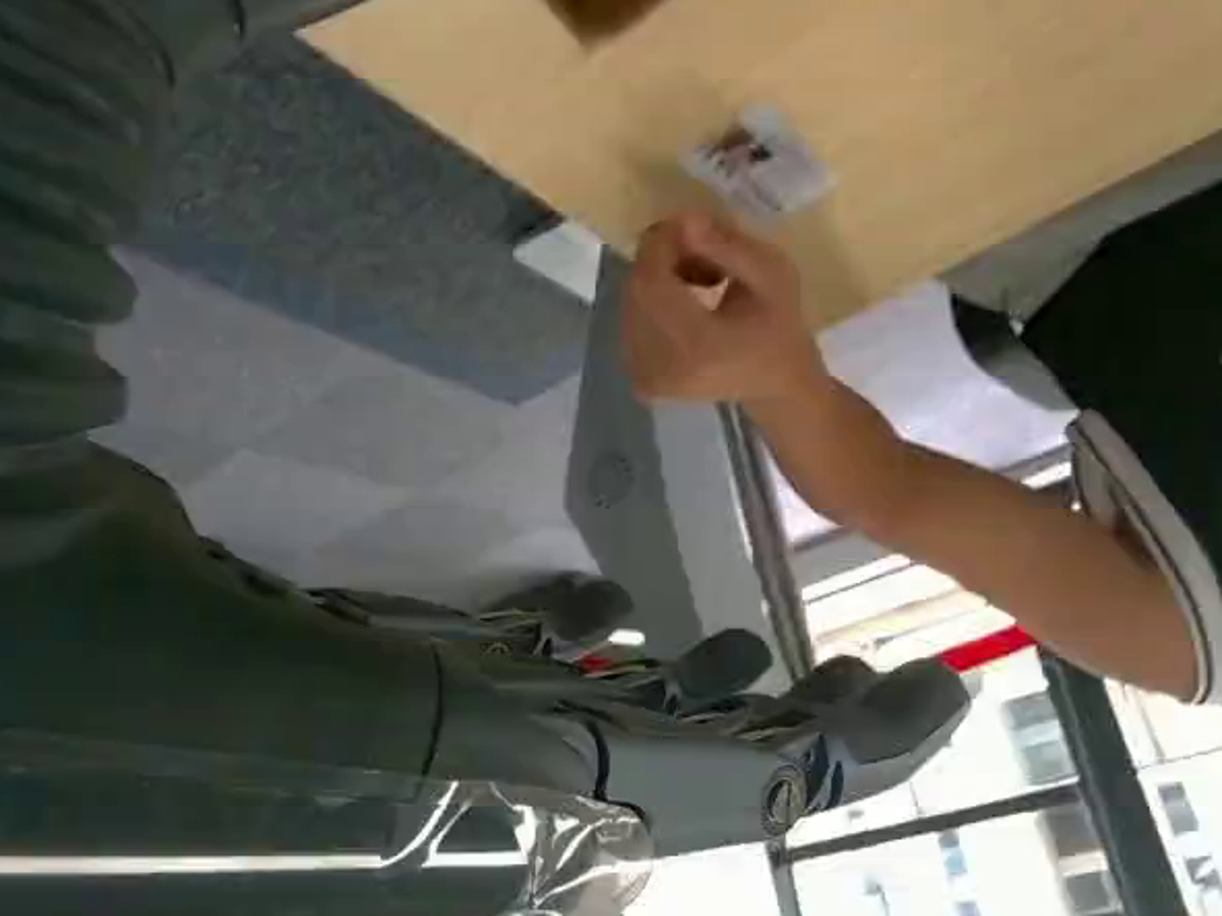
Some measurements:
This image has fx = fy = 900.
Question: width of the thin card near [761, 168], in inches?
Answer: roughly 2.0 in

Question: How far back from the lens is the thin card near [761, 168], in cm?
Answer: That's 47.5 cm.

